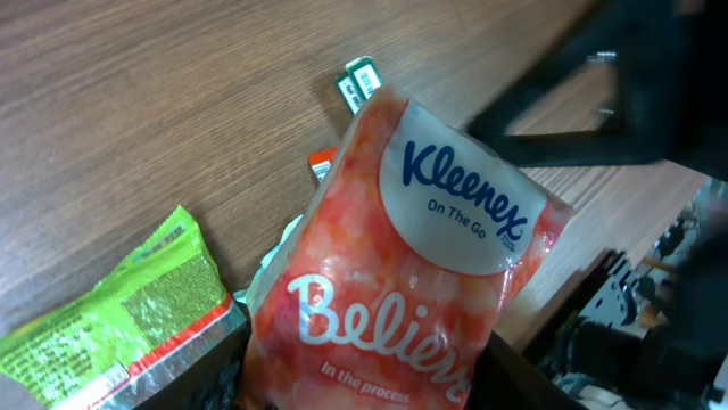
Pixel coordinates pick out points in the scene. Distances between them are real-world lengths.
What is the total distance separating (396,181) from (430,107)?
1.039 ft

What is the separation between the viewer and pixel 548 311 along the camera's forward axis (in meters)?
0.46

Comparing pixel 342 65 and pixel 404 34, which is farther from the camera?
pixel 404 34

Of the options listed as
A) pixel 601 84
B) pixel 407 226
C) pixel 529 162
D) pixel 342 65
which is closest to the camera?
pixel 407 226

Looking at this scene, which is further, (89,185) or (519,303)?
(519,303)

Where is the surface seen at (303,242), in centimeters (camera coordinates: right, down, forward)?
(-1.3, 0.7, 7.6)

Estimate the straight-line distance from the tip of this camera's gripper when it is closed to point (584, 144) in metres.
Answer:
0.10

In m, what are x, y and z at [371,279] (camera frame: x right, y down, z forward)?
(0.001, 0.015, 0.073)

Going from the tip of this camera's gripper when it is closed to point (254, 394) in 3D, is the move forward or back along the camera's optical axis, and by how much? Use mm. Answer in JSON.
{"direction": "back", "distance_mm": 20}

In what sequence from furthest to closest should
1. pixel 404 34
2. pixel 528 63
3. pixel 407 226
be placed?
pixel 528 63 > pixel 404 34 > pixel 407 226

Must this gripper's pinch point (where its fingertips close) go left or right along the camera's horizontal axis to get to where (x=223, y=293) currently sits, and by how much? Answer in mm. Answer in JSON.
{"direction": "left", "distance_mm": 104}

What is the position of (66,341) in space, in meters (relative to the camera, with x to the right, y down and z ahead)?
(-0.186, 0.084, 0.228)

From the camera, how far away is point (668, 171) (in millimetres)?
561

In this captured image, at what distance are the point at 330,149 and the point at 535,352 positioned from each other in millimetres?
345

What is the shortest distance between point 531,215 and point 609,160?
73 mm

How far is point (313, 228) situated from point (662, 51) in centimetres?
12.7

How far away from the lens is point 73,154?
25.0 cm

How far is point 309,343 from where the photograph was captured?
7.3 centimetres

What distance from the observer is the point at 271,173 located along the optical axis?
307 mm

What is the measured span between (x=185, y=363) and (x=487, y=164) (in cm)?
26.0

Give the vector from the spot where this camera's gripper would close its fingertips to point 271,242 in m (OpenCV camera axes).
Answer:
(-0.077, -0.003, 0.214)

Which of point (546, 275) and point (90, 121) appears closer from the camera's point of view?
point (90, 121)

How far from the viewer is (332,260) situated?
7.3 centimetres

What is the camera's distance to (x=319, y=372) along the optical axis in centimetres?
7.3

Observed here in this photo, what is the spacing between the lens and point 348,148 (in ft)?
0.26

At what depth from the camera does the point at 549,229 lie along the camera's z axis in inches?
3.29

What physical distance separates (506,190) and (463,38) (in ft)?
1.18
